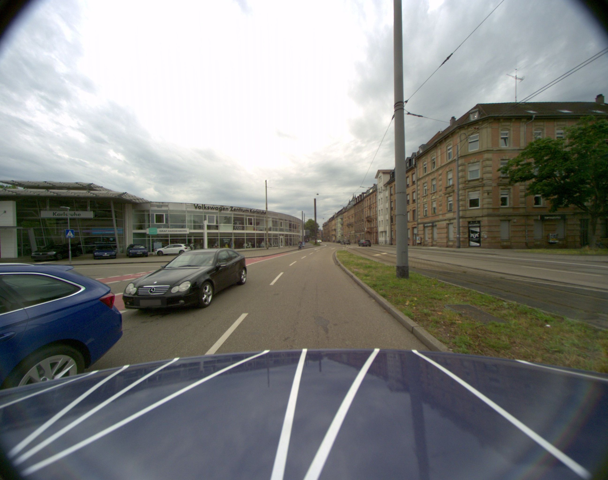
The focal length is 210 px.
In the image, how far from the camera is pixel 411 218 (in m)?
39.8

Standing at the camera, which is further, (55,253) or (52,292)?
(55,253)

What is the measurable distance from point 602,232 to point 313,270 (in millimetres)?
38458

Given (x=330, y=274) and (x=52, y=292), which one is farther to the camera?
(x=330, y=274)

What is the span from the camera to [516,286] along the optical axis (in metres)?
7.04

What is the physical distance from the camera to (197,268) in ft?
22.9

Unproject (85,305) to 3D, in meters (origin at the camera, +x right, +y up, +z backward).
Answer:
(-2.52, -0.73, -2.46)

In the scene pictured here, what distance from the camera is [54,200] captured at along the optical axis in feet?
80.8

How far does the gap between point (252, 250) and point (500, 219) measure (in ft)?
111

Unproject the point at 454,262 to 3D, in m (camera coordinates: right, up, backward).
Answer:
(9.71, -1.30, -13.85)

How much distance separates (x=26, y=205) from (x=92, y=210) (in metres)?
7.19

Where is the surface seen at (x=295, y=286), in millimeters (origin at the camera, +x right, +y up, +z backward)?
(-363, -1618, -7935)

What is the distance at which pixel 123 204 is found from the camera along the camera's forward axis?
92.9 ft

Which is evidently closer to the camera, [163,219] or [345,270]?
[345,270]

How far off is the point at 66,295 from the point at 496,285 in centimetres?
1042

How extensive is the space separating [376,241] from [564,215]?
3603cm

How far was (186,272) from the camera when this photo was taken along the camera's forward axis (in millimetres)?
5649

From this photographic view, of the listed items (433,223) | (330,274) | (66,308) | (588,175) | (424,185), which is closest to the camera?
(66,308)

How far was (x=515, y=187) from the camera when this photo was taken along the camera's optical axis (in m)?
25.1

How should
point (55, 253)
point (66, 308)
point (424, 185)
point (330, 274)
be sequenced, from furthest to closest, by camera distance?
point (424, 185)
point (55, 253)
point (330, 274)
point (66, 308)

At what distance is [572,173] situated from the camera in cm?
1754

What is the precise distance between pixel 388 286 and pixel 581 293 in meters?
5.18

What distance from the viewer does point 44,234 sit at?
2502 cm
